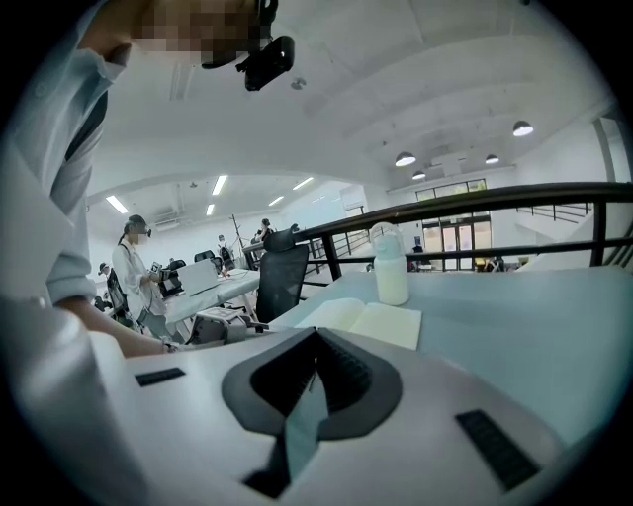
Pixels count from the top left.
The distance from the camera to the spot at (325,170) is three hundred five centimetres.
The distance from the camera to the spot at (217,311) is twenty-four centimetres.
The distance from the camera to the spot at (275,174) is two hundred thirty-five centimetres.
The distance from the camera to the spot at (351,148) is three hundred seventy-eight centimetres.
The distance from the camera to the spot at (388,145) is three hundred ninety-eight centimetres.
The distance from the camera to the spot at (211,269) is one hundred twelve centimetres.
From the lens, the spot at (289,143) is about two hundred thirty-six centimetres away.
